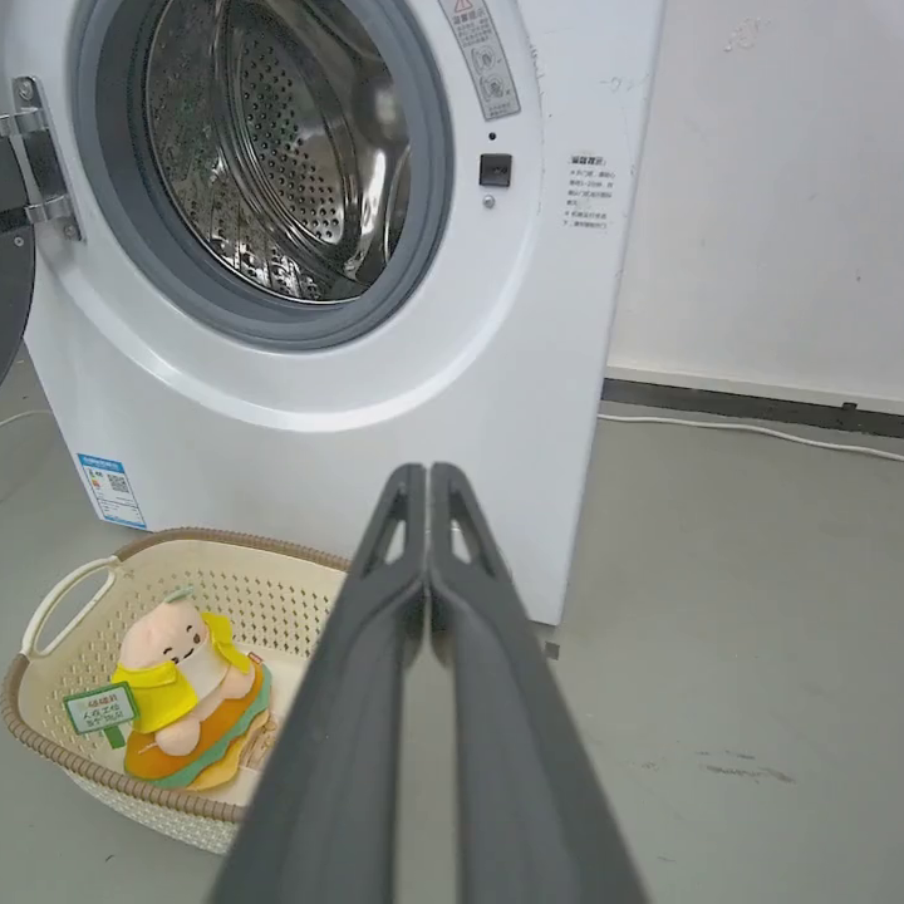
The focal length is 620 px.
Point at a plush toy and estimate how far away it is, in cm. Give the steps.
Pixel: (200, 686)
Opposite edges: (133, 697), (270, 679)
Size in the image = √((270 − 133)² + (697 − 679)²) = 138 px
Real size ≈ 12.5 cm
Distance = focal length × real size ÷ size in the image = 620 × 12.5 ÷ 138 = 56.2 cm
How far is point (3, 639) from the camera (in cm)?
70.2
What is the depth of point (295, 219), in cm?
89.4
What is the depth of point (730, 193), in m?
0.857
